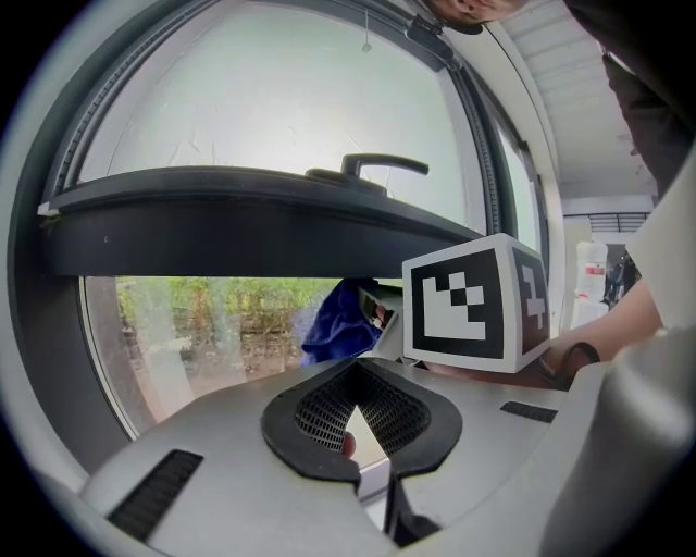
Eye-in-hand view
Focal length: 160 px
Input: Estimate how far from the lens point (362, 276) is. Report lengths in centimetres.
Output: 20.2 cm
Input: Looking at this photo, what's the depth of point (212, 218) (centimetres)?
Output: 12.0 cm
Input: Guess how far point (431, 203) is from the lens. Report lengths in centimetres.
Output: 32.6 cm
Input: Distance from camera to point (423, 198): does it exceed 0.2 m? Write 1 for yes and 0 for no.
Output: 1
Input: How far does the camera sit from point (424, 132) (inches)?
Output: 11.9 in
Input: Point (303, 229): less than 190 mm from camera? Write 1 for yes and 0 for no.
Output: 1
